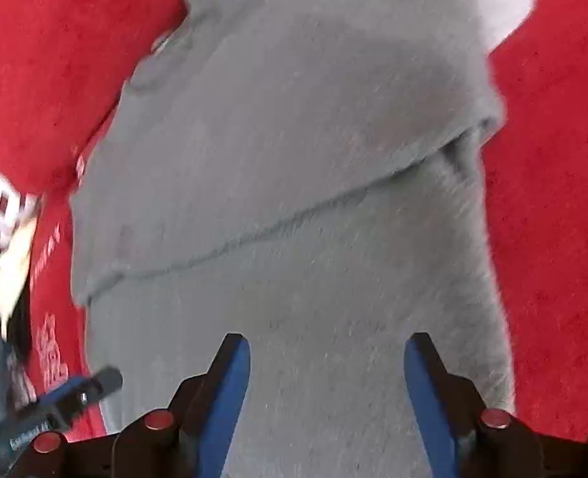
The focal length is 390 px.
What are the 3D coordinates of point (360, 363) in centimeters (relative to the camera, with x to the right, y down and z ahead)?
(2.9, 5.5, 16.7)

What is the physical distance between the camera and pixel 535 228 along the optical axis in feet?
0.40

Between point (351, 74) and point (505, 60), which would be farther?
point (351, 74)

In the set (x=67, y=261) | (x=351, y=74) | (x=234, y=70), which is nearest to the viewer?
(x=351, y=74)

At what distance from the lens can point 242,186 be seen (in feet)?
0.75

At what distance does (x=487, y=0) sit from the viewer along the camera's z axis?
138mm

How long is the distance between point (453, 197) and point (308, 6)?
5.65 inches

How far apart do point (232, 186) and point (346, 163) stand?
83 millimetres

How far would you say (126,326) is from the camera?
12.72 inches

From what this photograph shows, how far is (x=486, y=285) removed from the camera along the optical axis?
130 mm

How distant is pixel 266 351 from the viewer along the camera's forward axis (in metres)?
0.21

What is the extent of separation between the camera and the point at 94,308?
37.7 cm

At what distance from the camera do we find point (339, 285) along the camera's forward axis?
17.8 cm

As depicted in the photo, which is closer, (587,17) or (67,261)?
(587,17)

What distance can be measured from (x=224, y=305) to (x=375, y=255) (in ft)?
0.35

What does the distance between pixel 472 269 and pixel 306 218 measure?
8.7cm

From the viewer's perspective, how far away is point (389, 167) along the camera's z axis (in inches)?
6.41

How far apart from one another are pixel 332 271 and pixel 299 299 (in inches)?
0.97

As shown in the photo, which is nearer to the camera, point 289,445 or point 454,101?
point 454,101

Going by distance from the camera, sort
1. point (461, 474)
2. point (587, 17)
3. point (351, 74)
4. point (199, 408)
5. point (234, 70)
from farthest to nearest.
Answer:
point (234, 70) → point (351, 74) → point (587, 17) → point (199, 408) → point (461, 474)

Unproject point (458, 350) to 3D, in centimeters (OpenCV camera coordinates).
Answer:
(6.2, 4.3, 13.7)

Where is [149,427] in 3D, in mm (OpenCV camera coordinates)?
(-33, 41, 76)
